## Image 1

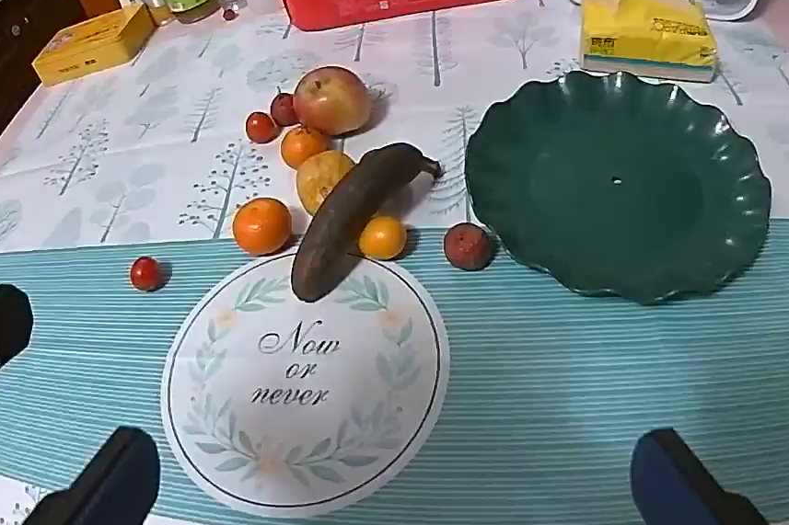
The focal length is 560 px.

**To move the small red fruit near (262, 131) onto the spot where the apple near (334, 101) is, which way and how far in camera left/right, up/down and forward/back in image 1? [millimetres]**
Right by 73 mm, up by 13 mm and back by 44 mm.

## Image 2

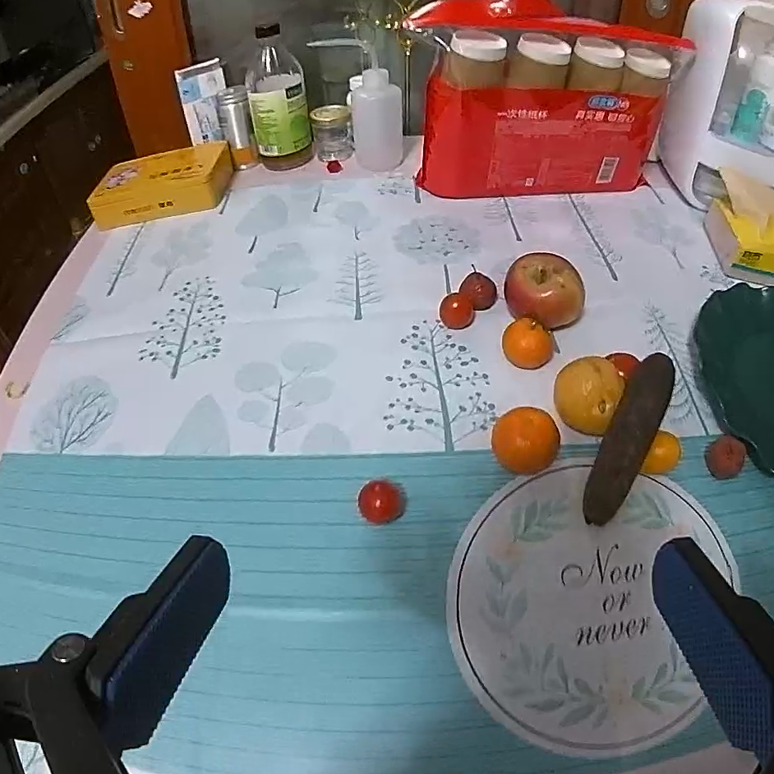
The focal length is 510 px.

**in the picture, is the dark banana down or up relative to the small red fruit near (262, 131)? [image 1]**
Down.

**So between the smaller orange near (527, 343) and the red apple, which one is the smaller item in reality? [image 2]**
The smaller orange.

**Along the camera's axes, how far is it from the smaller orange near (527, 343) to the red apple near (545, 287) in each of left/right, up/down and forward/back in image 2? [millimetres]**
Right by 17 mm, up by 45 mm and forward by 6 mm.

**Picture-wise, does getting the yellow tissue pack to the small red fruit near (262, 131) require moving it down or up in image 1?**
Down.

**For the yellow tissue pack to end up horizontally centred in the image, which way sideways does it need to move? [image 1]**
Left.

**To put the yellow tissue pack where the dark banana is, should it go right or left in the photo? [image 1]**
Left.

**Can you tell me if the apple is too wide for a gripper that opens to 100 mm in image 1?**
No.

